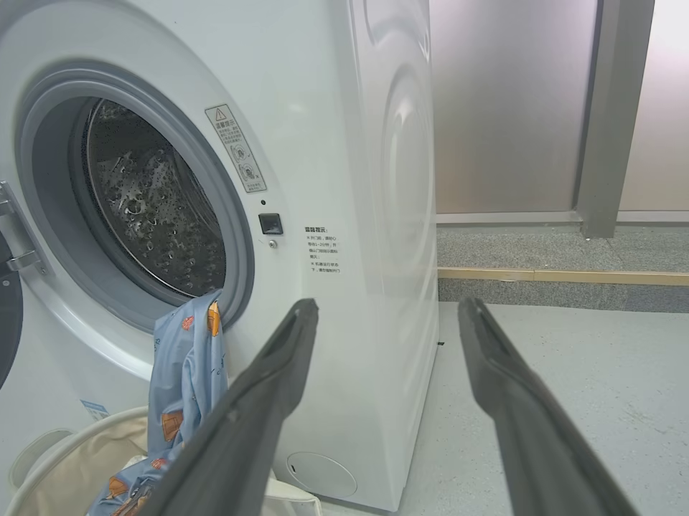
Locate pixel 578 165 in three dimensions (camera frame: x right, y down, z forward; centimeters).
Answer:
(75.4, -30.1, 105.5)

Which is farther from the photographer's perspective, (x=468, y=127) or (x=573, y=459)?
(x=468, y=127)

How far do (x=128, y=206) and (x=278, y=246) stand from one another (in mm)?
345

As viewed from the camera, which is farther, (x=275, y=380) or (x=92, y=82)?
(x=92, y=82)

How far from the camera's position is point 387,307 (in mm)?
417

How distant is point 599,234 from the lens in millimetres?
1026

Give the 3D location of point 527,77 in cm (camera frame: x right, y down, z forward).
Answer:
(55.0, -54.7, 99.4)

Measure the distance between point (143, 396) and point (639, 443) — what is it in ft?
2.778

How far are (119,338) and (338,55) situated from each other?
534 mm

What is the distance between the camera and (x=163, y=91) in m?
0.349

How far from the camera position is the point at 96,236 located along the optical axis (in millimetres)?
560

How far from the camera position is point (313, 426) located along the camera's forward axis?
47.1 cm

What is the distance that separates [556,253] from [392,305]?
79.9 centimetres

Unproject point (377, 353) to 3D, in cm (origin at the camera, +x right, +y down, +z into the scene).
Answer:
(3.6, 10.6, 39.0)

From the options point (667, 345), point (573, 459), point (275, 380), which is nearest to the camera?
point (573, 459)

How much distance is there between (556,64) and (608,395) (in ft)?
2.985

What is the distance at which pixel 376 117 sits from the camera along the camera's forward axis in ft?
1.152

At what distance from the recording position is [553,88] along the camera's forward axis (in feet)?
3.232

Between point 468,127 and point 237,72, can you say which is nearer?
point 237,72

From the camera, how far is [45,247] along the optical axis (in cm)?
53.6

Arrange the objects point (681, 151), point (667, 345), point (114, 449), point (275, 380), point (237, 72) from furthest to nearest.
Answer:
1. point (681, 151)
2. point (667, 345)
3. point (114, 449)
4. point (237, 72)
5. point (275, 380)

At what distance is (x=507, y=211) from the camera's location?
1.197 metres

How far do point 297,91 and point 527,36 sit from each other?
39.69 inches
